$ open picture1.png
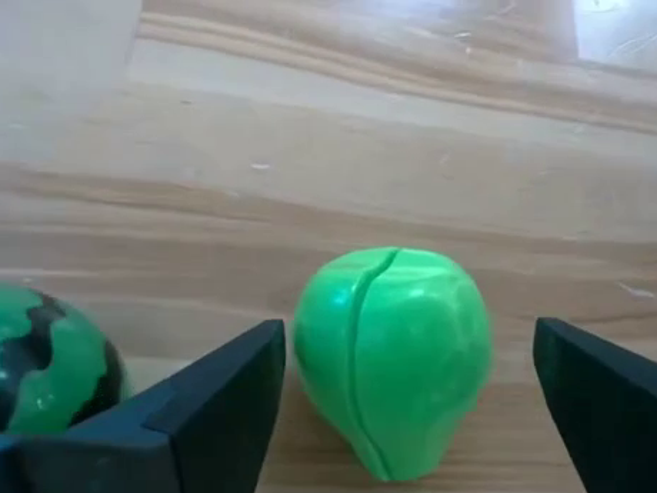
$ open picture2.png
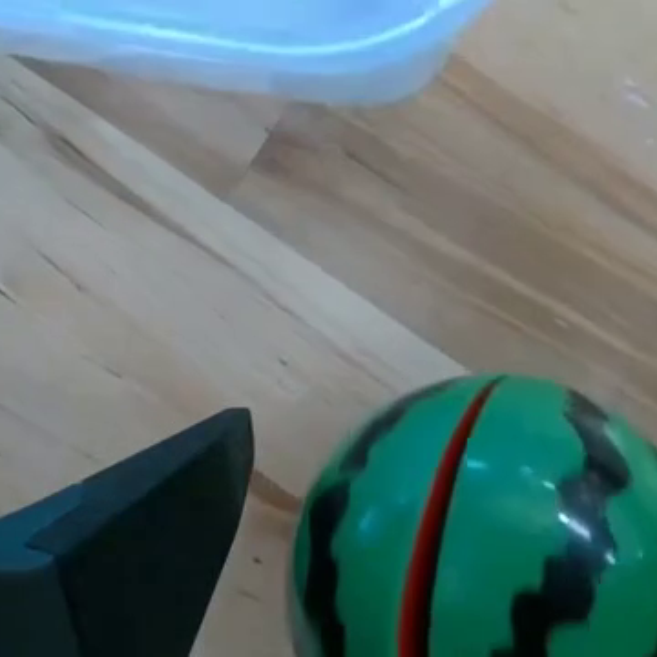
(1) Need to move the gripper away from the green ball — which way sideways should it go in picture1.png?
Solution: right
